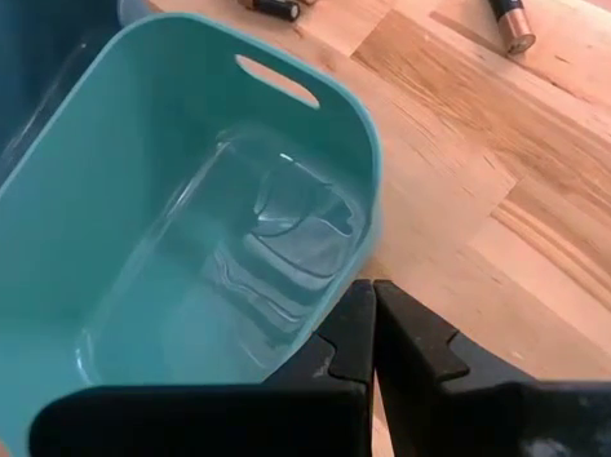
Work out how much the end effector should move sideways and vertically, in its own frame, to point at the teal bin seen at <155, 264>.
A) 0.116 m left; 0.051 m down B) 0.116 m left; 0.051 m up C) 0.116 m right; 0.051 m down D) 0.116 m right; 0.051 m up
A
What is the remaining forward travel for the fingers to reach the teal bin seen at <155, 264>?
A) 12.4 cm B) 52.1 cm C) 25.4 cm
A
